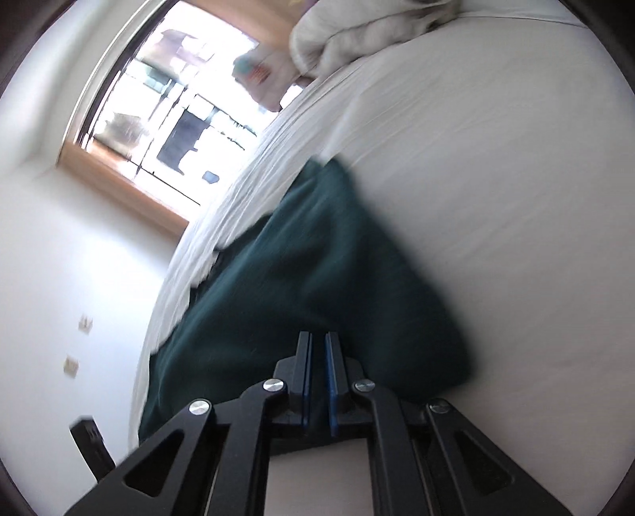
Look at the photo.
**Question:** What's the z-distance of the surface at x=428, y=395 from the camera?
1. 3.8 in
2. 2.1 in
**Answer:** 1. 3.8 in

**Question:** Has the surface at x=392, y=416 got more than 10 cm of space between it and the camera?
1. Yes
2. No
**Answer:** 2. No

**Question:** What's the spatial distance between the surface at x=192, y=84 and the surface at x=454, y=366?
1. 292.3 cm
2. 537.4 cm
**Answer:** 1. 292.3 cm

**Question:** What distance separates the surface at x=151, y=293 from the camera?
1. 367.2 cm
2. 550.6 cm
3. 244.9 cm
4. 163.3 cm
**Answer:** 4. 163.3 cm

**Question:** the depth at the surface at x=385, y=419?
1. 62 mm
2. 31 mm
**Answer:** 1. 62 mm

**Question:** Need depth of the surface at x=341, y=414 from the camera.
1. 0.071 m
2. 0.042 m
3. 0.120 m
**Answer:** 1. 0.071 m

